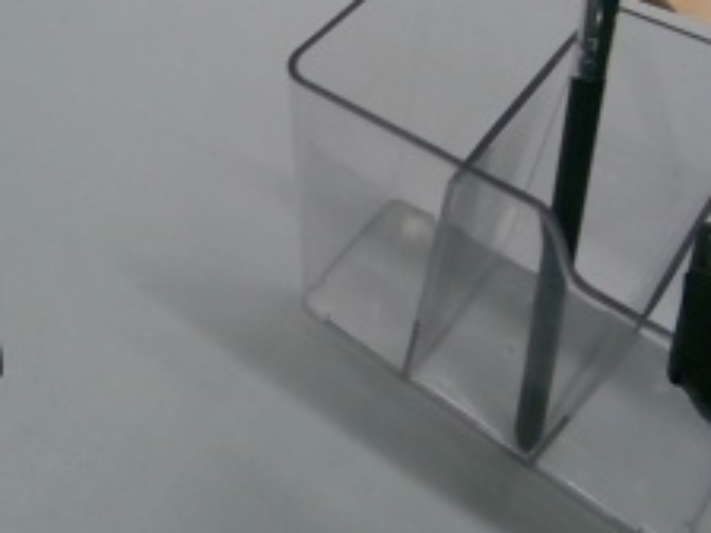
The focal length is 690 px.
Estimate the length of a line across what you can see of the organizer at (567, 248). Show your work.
True size ≈ 11.5 cm
Edges: (458, 413), (710, 36)
Size in the image = √((710 - 458)² + (413 - 36)²) = 453 px
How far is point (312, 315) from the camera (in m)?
0.224
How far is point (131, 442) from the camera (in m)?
0.204
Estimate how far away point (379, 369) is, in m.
0.212
